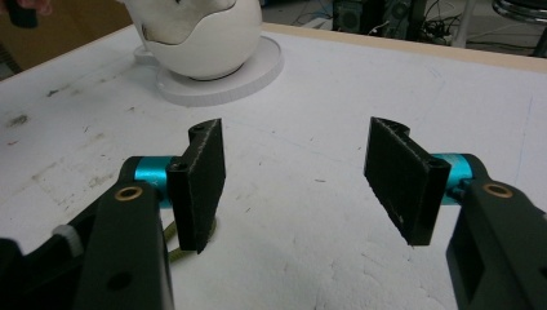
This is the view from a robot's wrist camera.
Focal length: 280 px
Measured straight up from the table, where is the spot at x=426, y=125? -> 0.0 centimetres
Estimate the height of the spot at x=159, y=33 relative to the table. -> 6.7 centimetres
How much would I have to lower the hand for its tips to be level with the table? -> 8.4 centimetres
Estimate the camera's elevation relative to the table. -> 16.7 centimetres
